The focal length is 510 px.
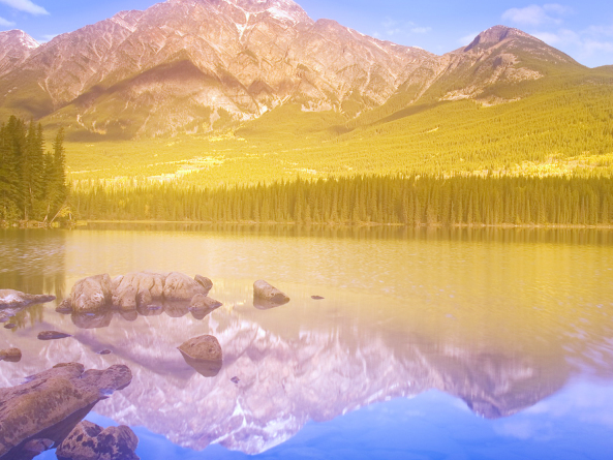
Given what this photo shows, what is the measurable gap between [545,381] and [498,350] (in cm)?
222

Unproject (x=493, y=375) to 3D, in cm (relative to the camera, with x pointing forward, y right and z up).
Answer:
(1075, 403, -314)

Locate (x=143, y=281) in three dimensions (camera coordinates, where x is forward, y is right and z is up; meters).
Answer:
(19.53, -6.20, -1.99)

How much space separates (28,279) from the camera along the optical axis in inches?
939

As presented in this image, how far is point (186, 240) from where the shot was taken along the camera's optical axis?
5767 centimetres

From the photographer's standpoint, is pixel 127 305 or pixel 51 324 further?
pixel 127 305

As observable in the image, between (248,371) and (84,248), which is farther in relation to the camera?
(84,248)

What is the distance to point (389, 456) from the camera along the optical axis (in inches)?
292

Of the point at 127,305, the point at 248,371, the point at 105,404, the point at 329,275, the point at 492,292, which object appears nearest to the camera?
the point at 105,404

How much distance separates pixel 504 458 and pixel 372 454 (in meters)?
1.91

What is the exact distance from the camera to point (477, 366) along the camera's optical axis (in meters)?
11.4

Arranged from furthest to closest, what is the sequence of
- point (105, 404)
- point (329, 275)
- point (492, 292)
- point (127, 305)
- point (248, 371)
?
point (329, 275) → point (492, 292) → point (127, 305) → point (248, 371) → point (105, 404)

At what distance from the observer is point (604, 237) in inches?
2678

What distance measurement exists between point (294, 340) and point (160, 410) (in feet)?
17.3

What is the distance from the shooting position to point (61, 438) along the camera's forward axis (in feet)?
25.7

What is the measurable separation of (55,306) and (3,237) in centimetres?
3763

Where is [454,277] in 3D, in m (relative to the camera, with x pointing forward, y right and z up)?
(26.44, 7.79, -2.53)

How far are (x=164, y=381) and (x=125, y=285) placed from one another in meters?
9.42

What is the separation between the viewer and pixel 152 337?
14.1 meters

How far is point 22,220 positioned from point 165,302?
6088 centimetres

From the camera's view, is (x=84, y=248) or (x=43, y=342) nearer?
(x=43, y=342)

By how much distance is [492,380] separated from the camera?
411 inches

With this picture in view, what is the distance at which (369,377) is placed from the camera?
10837 mm
